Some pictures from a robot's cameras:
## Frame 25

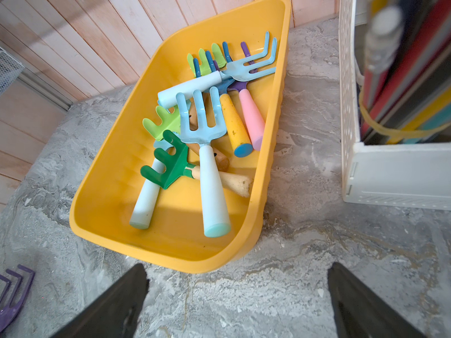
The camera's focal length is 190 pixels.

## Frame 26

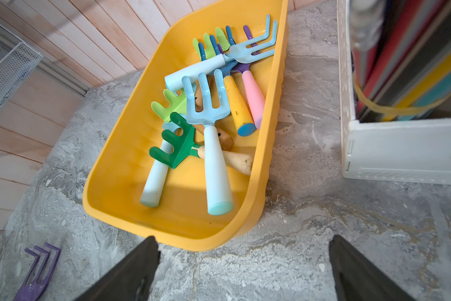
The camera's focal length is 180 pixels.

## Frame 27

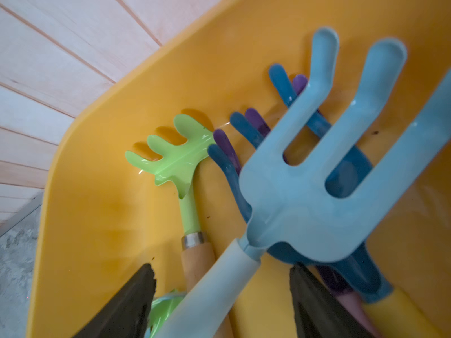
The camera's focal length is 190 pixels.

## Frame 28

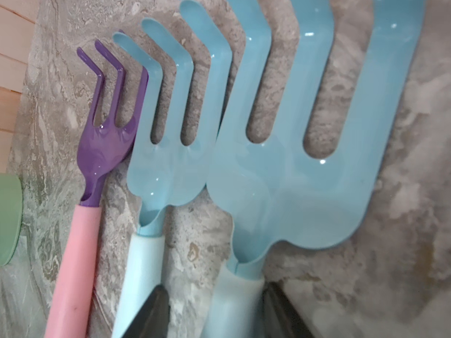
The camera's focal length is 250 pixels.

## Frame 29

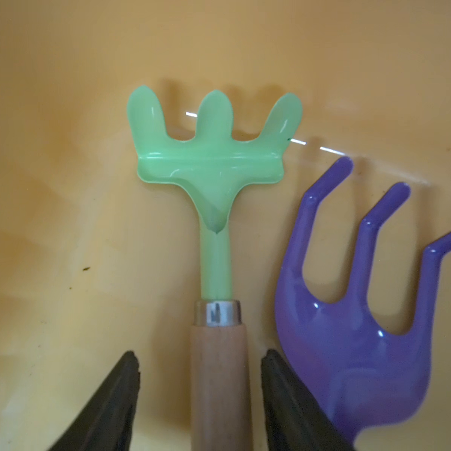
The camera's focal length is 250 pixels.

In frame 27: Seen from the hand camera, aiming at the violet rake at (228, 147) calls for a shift up.
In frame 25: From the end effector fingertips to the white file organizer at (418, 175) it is 13 cm.
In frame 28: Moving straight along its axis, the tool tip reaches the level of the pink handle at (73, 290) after 5 cm.
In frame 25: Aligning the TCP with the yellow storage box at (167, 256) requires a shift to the left.
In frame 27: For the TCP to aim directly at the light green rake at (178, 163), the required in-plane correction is 4 cm to the left and 2 cm up.
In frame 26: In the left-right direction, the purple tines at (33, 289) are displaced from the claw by 35 cm to the left.
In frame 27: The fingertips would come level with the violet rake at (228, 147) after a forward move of 6 cm.
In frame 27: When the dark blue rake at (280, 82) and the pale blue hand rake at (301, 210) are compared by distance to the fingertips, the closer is the pale blue hand rake.
